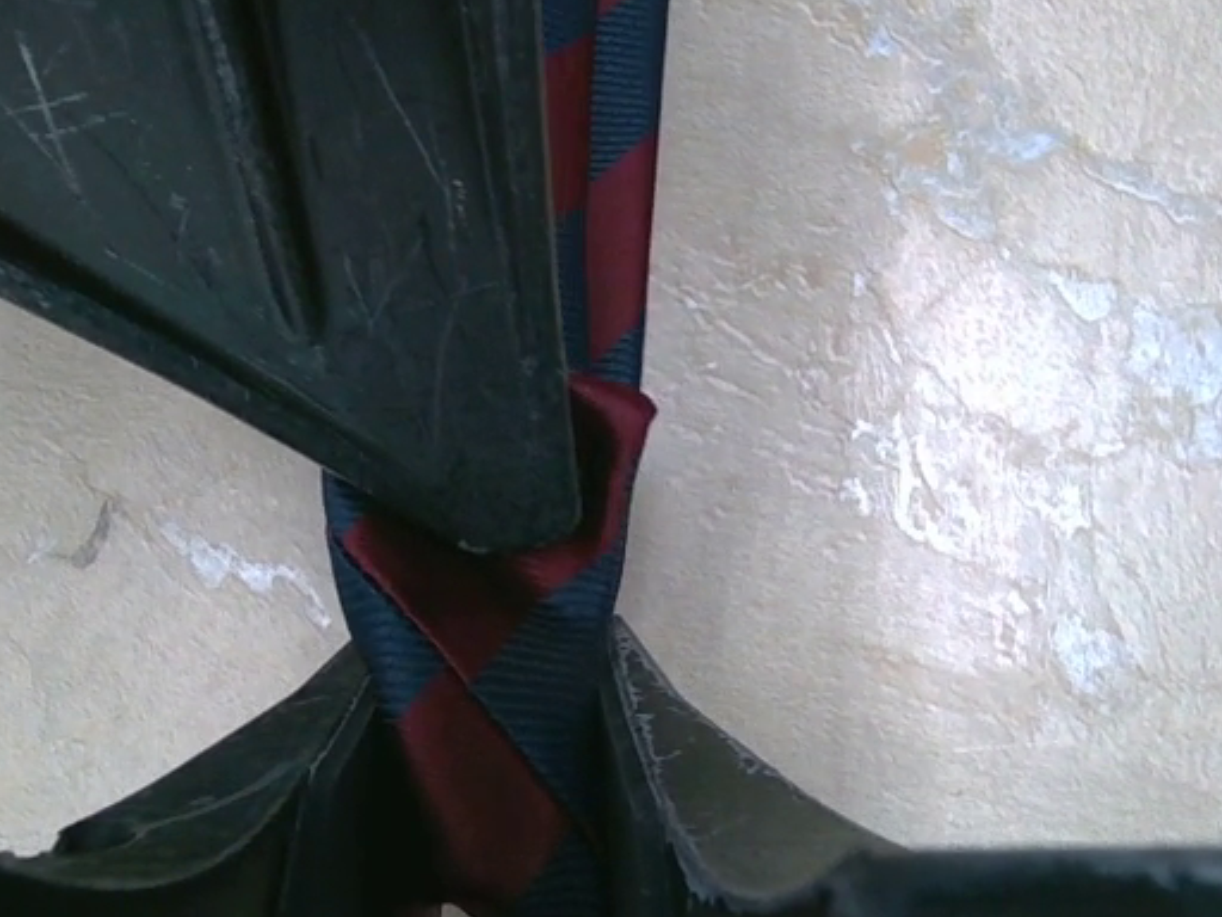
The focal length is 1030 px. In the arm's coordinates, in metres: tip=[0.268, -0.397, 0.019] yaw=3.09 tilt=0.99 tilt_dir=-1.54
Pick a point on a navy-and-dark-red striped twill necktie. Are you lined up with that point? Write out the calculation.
Navy-and-dark-red striped twill necktie: pixel (478, 631)
Going straight down, the gripper lands at: (506, 632)
Error right in the image ≈ 0.002 m
Error up in the image ≈ 0.001 m
Image right, in the arm's axes = (cos(yaw), sin(yaw)) = (cos(3.09), sin(3.09)) = (-0.999, 0.052)
Image up, in the arm's axes = (-sin(yaw), cos(yaw)) = (-0.052, -0.999)
Move = error right × image right + error up × image up = 0.002 × (-0.999, 0.052) + 0.001 × (-0.052, -0.999) = (-0.002, -0.001) m
Target = tip + move = (0.268, -0.397) + (-0.002, -0.001) = (0.266, -0.398) m
Length of the move = √((-0.002)² + (-0.001)²) = 0.002 m
Lined up (within 0.02 m)? 0.002 < 0.02, so yes
